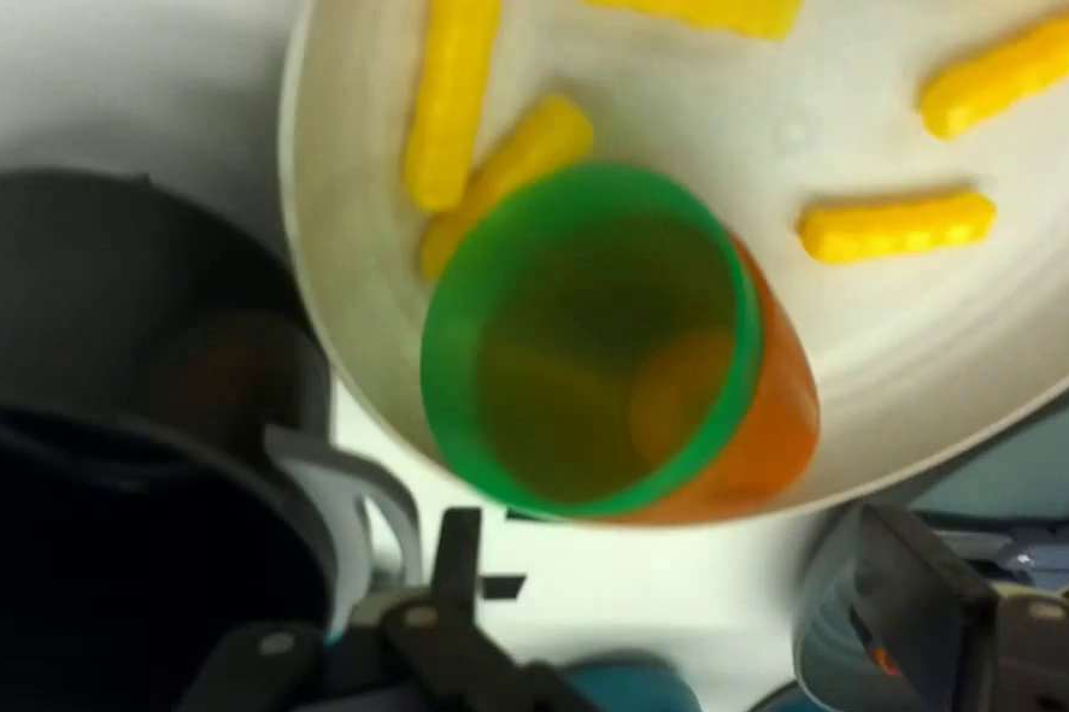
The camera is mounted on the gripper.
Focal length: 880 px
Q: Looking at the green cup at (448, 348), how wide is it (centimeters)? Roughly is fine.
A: 7 centimeters
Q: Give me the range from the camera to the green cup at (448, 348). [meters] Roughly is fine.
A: 0.19 meters
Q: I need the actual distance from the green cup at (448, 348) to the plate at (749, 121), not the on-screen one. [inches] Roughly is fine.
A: 4 inches
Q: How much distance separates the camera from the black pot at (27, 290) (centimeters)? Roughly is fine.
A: 17 centimeters
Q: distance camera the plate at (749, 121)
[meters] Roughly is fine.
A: 0.22 meters
